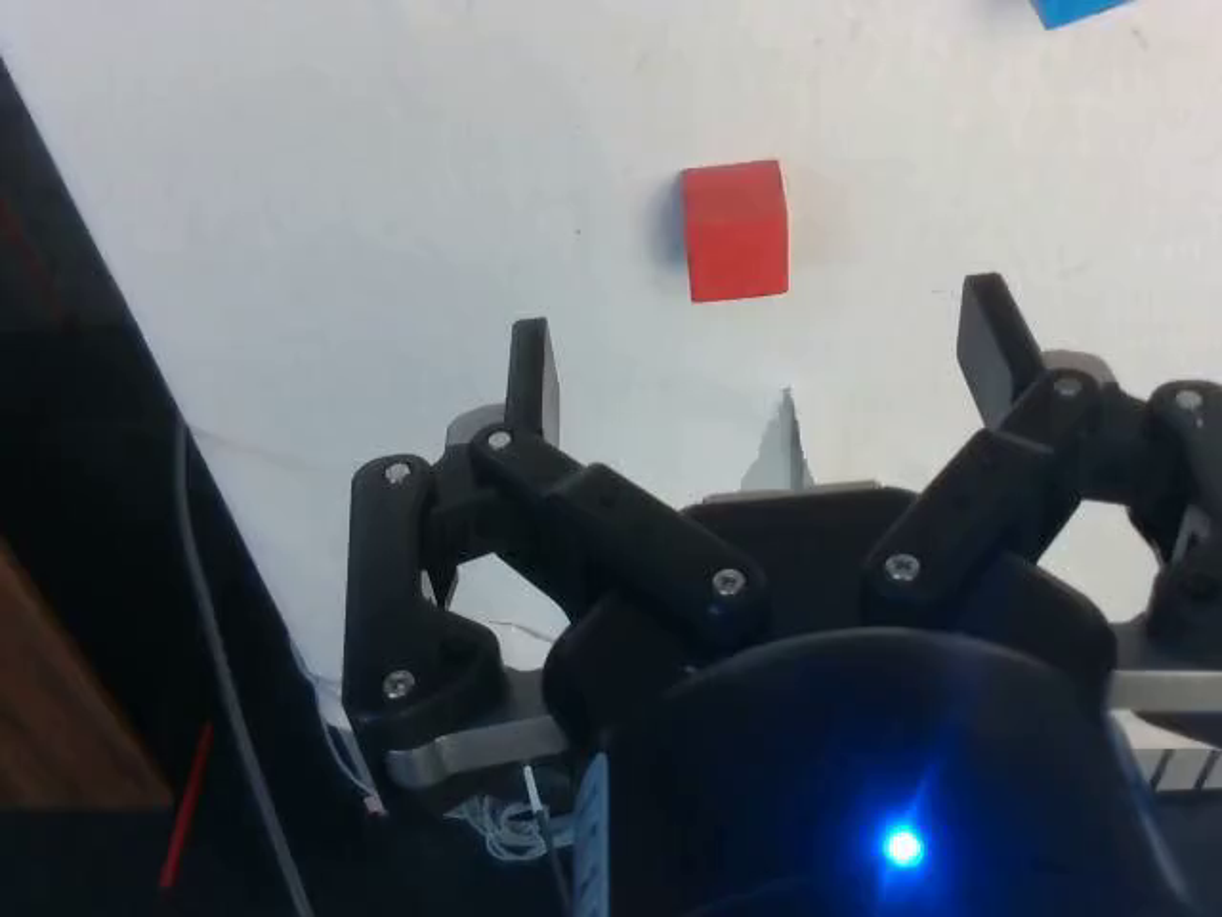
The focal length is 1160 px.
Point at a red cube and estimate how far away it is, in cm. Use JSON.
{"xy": [734, 228], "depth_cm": 55.9}
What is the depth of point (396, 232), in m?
0.623
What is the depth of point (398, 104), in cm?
57.0
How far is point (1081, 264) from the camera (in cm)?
63.3
